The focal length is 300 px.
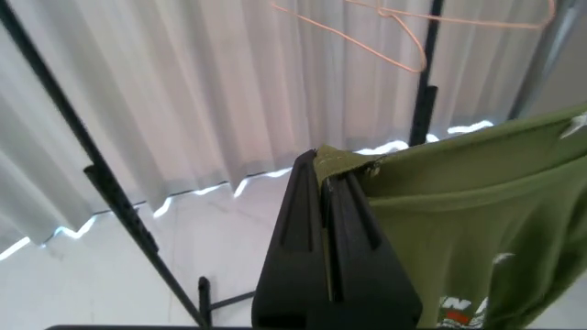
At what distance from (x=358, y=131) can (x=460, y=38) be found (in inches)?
24.62

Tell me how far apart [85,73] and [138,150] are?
37.0cm

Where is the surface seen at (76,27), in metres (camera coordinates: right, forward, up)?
(-0.738, 1.001, 0.474)

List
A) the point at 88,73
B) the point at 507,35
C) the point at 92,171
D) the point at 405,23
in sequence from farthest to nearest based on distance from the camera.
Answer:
the point at 507,35 > the point at 405,23 > the point at 88,73 > the point at 92,171

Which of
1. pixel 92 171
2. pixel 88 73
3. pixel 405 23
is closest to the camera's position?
pixel 92 171

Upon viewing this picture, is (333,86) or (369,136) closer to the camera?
(333,86)

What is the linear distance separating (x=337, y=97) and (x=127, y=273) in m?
1.181

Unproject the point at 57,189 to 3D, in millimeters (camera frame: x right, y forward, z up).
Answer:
(-1064, 1327, -105)

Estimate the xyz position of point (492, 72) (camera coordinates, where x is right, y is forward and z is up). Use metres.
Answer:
(1.053, 1.571, 0.495)

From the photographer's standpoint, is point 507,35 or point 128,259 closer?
point 128,259

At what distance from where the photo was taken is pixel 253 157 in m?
1.533

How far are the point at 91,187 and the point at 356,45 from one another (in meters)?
1.381

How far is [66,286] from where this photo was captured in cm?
121.2

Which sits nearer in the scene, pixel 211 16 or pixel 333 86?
pixel 211 16

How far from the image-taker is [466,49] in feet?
4.618

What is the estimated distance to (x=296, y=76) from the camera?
128.5 cm

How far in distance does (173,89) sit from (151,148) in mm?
322

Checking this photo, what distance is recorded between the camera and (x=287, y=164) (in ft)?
5.272

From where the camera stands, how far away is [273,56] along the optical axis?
123.9 centimetres

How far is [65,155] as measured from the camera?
1270 mm

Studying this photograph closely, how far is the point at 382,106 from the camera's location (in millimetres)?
1503

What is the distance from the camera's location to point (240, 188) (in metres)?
1.548

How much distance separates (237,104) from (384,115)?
758 mm
